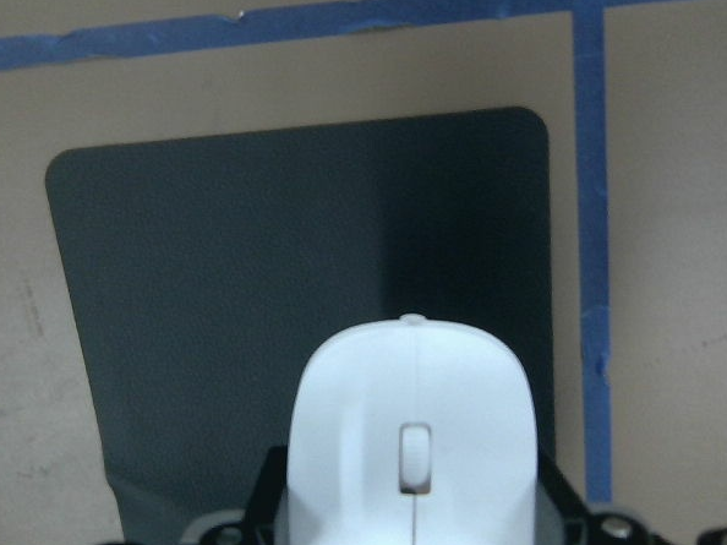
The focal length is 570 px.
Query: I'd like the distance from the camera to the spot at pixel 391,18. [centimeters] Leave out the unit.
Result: 17.7
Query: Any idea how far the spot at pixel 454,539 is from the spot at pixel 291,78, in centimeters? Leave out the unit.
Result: 13.9
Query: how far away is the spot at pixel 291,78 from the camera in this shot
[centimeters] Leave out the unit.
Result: 18.0
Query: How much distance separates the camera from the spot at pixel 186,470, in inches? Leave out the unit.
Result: 8.3
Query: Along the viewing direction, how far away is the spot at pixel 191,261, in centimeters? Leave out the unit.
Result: 19.2
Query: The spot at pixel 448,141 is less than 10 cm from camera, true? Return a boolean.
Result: false
